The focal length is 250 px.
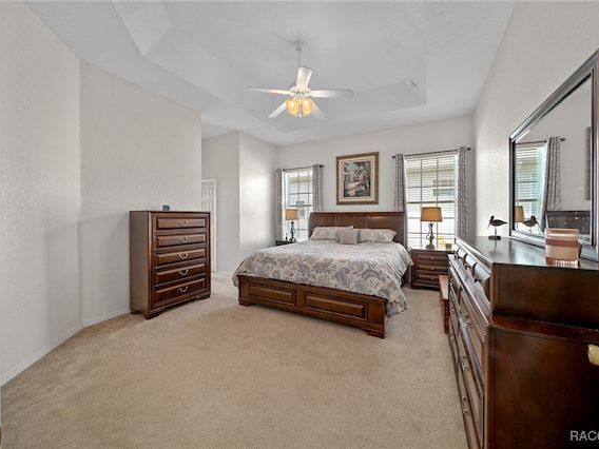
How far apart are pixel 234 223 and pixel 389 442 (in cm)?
448

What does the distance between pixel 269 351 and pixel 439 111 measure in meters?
4.35

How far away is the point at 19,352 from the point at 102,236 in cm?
134

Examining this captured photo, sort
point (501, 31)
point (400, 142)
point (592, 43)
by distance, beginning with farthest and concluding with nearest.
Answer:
point (400, 142)
point (501, 31)
point (592, 43)

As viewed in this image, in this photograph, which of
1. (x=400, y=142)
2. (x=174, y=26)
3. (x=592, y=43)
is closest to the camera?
(x=592, y=43)

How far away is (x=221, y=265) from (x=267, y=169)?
2.38 metres

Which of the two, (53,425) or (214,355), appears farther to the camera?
(214,355)

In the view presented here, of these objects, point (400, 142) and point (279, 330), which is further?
point (400, 142)

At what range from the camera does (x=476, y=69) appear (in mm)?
2834

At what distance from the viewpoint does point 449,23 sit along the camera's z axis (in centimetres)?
214

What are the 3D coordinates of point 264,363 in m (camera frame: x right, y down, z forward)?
(-0.28, 1.15, 2.11)

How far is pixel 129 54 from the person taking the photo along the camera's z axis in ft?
9.16

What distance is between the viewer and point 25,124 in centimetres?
221

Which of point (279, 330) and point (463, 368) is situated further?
point (279, 330)

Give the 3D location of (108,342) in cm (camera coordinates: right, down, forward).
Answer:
(-185, 114, 255)

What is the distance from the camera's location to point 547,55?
1490 mm

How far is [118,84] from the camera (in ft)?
10.6

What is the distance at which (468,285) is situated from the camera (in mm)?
1348

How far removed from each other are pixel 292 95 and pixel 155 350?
2.99 meters

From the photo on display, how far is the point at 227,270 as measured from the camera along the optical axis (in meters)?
5.35

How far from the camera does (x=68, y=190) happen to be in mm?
2730

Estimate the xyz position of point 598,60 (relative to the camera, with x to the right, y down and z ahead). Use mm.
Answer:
(1245, -682, 989)

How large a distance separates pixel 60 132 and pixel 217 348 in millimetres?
2607
